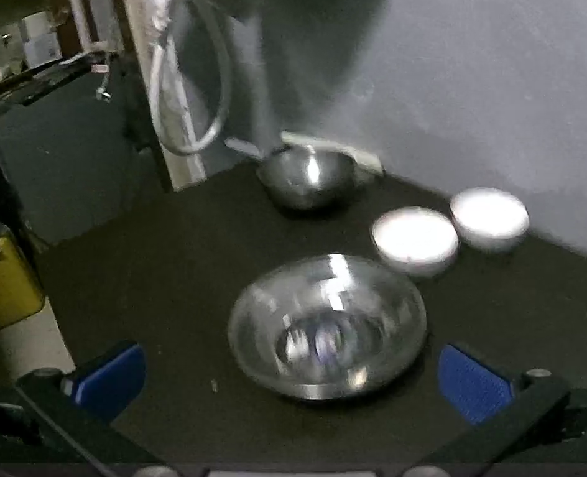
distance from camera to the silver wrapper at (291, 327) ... Not in frame.
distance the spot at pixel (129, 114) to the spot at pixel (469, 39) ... 99.2 centimetres.
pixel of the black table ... (174, 273)
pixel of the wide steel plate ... (326, 326)
